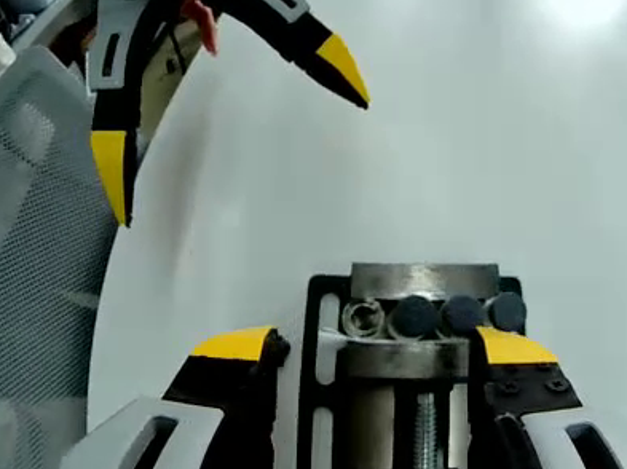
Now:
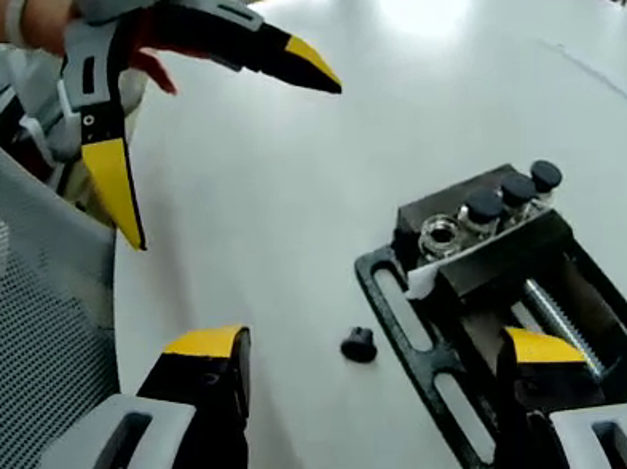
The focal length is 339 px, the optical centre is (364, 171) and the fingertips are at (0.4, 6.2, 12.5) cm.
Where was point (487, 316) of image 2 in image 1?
[373, 397]
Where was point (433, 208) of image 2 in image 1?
[383, 281]
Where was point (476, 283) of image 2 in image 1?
[371, 373]
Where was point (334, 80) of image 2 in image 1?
[362, 96]
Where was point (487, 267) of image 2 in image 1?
[387, 367]
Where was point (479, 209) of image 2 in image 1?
[405, 321]
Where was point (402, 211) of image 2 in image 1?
[358, 267]
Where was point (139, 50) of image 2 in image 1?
[193, 3]
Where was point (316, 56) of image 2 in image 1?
[350, 65]
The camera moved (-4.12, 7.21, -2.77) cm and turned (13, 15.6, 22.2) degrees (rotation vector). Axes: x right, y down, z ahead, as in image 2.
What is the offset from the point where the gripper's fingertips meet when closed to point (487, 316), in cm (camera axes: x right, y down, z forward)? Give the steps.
Match in image 1: (373, 397)
Lens distortion: too large to triangulate
Depth ≈ 14.8 cm
Right of the camera ≈ 6.0 cm
Down from the camera ≈ 7.2 cm
Offset = (right, down, depth) - fingertips = (6.0, 7.2, 14.8) - (0.4, 6.2, 12.5) = (5.6, 1.0, 2.3) cm
Between the fingers? no
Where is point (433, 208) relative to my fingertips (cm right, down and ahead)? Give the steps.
Match in image 1: (383, 281)
Lens distortion: small
With the camera's turn undone = (383, 281) rotated by (-13, -15.6, -22.2) degrees = (350, 375)
Parallax in y = 375 - 208 = 167 px
Pixels from centre = 375 - 171 = 204 px
Depth = (focal length * move down - pixels from centre * move ahead) / parallax = (339 * 7.21 - 204 * (-2.77)) / 167 = (2444.19 - (-565.08)) / 167 = 3009.27 / 167 = 18.0 cm
Right of the camera = (x - centre x) * depth / focal length = (433 - 364) * 18.0 / 339 = 3.7 cm
Down from the camera = (y - centre y) * depth / focal length = (208 - 171) * 18.0 / 339 = 2.0 cm
Offset = (right, down, depth) - fingertips = (3.7, 2.0, 18.0) - (0.4, 6.2, 12.5) = (3.3, -4.2, 5.5) cm
Between the fingers? no
